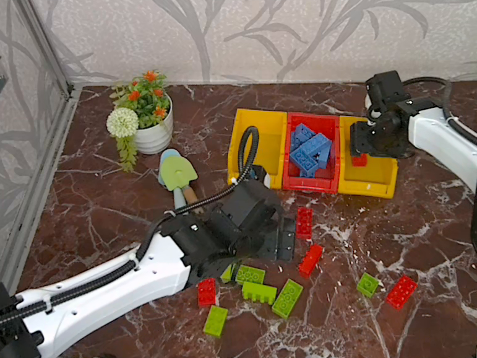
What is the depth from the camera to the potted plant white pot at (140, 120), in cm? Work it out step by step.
Actual size ~ 14.9 cm
Opposite edges: (108, 131), (172, 108)
Size in pixels = sqrt((172 - 108)**2 + (131 - 108)**2) = 68 px
Focal length ~ 460 px
Distance from the camera = focal length * actual size / size in pixels = 460 * 14.9 / 68 = 100.8 cm
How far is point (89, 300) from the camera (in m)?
0.463
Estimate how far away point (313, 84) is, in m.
1.243
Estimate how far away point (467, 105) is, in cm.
119.3
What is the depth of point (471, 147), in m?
0.617
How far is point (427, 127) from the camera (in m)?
0.689
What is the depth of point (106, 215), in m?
0.990
